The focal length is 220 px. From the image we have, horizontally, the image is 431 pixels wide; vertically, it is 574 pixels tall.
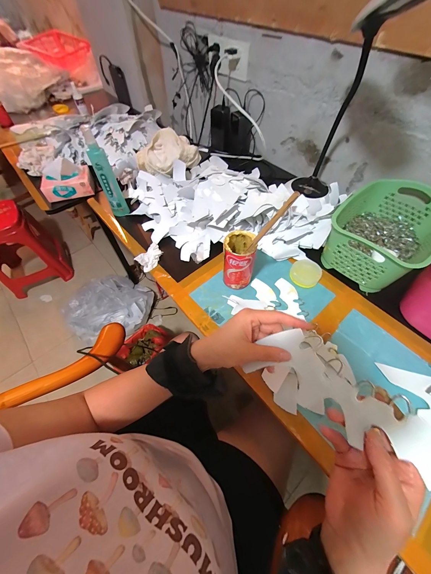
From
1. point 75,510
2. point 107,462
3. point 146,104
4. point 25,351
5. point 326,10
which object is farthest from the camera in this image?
point 25,351

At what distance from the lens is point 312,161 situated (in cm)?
66.9

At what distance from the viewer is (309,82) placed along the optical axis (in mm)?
577

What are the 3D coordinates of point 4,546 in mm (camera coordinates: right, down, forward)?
(-138, 169, 146)

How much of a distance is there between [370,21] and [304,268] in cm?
38.7

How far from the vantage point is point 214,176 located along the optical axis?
0.569 meters

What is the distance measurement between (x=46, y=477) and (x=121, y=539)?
8.2cm

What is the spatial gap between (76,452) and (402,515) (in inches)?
11.48

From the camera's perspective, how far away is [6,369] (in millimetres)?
1048

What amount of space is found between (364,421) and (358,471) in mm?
62

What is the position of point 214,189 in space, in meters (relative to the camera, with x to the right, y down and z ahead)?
(-0.003, -0.243, 0.558)

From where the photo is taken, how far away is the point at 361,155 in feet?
1.883

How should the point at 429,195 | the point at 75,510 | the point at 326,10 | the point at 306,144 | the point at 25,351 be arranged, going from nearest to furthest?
the point at 75,510 → the point at 326,10 → the point at 429,195 → the point at 306,144 → the point at 25,351

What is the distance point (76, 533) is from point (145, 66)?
1.167 m

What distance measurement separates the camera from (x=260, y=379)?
1.307 feet

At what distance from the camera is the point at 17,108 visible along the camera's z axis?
94.8 centimetres

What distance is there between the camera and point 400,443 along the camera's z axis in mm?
211

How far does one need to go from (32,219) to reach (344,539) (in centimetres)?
180.3

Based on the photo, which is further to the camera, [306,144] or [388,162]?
[306,144]

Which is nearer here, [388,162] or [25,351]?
[388,162]

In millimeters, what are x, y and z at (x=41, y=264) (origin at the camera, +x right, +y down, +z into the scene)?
(-1132, -145, 1452)

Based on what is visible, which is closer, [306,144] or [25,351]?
[306,144]

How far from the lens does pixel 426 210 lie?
519mm
